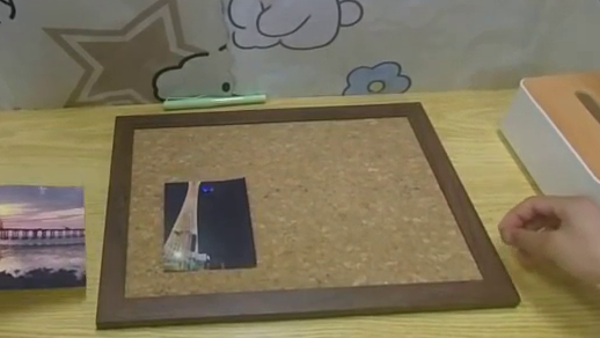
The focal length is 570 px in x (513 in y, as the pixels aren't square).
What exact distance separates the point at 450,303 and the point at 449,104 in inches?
12.39

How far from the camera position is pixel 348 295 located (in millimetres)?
584

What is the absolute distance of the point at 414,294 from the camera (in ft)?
1.95

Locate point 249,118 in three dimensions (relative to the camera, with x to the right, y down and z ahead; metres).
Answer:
(-0.067, -0.074, 0.747)

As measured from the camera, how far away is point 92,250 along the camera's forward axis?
1.881ft

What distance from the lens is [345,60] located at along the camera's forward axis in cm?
74.7

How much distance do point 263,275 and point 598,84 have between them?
0.45 meters

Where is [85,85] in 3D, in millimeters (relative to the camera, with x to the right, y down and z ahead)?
(-280, -120, 705)

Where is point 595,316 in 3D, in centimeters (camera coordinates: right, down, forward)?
(27.0, 14.9, 60.6)

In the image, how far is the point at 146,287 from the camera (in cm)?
55.6

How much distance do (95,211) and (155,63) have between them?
22.5cm

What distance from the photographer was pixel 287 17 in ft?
2.22

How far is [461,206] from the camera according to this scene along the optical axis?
2.203 ft

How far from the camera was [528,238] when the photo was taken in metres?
0.58

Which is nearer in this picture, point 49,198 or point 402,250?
point 49,198

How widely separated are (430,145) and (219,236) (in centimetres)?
29.3

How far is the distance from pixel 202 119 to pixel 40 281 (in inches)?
12.16

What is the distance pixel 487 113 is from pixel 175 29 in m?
0.43

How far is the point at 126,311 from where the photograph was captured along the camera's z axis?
53.8 cm
